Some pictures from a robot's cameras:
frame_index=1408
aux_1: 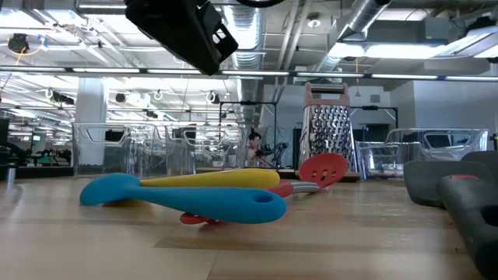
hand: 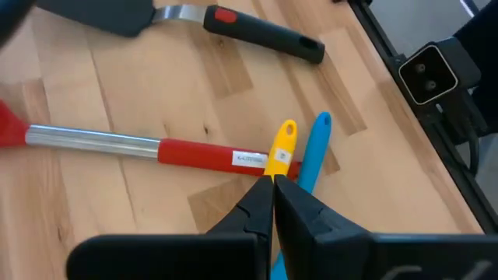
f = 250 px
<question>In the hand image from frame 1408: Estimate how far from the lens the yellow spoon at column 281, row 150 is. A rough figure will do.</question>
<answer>19 cm</answer>
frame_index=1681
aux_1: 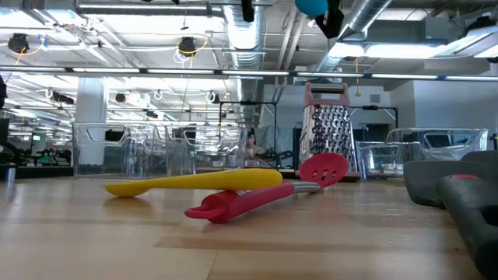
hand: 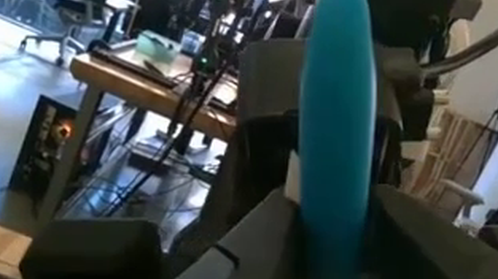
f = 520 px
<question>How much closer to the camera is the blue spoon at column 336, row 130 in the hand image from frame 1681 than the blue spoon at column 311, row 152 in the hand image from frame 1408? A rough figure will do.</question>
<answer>12 cm</answer>
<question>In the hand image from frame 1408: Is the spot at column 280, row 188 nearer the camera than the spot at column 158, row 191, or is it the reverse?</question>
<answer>the spot at column 280, row 188</answer>
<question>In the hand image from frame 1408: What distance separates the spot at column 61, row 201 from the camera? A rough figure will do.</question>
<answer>20 cm</answer>
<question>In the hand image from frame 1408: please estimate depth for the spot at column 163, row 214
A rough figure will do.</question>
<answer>20 cm</answer>
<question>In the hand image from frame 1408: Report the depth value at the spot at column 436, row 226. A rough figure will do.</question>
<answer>22 cm</answer>
